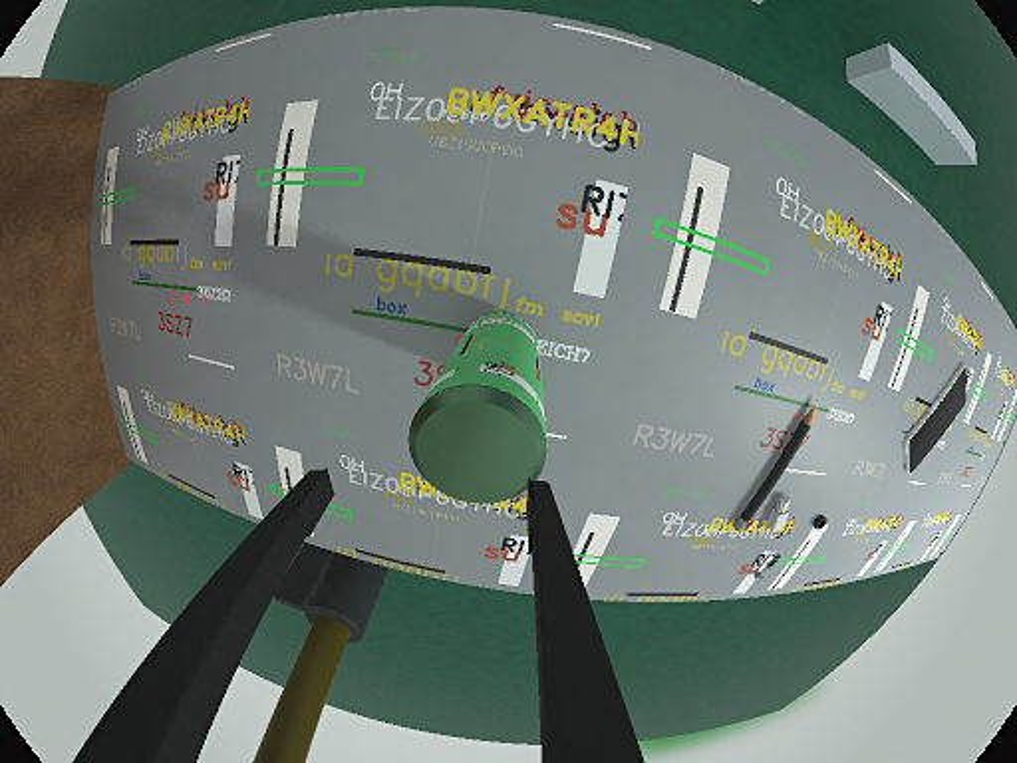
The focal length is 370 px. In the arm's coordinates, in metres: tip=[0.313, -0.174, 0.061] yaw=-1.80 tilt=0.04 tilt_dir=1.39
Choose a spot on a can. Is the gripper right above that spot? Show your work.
Can: at (483, 416)
Spot straight below the gripper: (444, 436)
Gap right in the image ≈ 0.014 m
Gap up in the image ≈ 0.009 m
Image right, in the arm's axes = (cos(yaw), sin(yaw)) = (cos(-1.80), sin(-1.80)) = (-0.227, -0.974)
Image up, in the arm's axes = (-sin(yaw), cos(yaw)) = (0.974, -0.227)
Move = gap right × image right + gap up × image up = 0.014 × (-0.227, -0.974) + 0.009 × (0.974, -0.227) = (0.006, -0.016) m
Target = tip + move = (0.313, -0.174) + (0.006, -0.016) = (0.319, -0.190) m
Distance to move = √(0.006² + (-0.016)²) = 0.017 m
Lined up (within 0.02 m)? 0.017 < 0.02, so yes
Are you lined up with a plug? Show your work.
Plug: at (779, 515)
Spot straight below the gripper: (444, 436)
Gap right in the image ≈ 0.291 m
Gap up in the image ≈ -0.165 m
Image right, in the arm's axes = (cos(yaw), sin(yaw)) = (cos(-1.80), sin(-1.80)) = (-0.227, -0.974)
Image up, in the arm's axes = (-sin(yaw), cos(yaw)) = (0.974, -0.227)
Move = gap right × image right + gap up × image up = 0.291 × (-0.227, -0.974) + (-0.165) × (0.974, -0.227) = (-0.227, -0.246) m
Target = tip + move = (0.313, -0.174) + (-0.227, -0.246) = (0.086, -0.420) m
Distance to move = √((-0.227)² + (-0.246)²) = 0.335 m
Lined up (within 0.02 m)? 0.335 ≥ 0.02, so no
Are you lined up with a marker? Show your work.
Marker: at (775, 469)
Spot straight below the gripper: (444, 436)
Gap right in the image ≈ 0.264 m
Gap up in the image ≈ -0.111 m
Image right, in the arm's axes = (cos(yaw), sin(yaw)) = (cos(-1.80), sin(-1.80)) = (-0.227, -0.974)
Image up, in the arm's axes = (-sin(yaw), cos(yaw)) = (0.974, -0.227)
Move = gap right × image right + gap up × image up = 0.264 × (-0.227, -0.974) + (-0.111) × (0.974, -0.227) = (-0.168, -0.232) m
Target = tip + move = (0.313, -0.174) + (-0.168, -0.232) = (0.145, -0.406) m
Distance to move = √((-0.168)² + (-0.232)²) = 0.286 m
Lined up (within 0.02 m)? 0.286 ≥ 0.02, so no
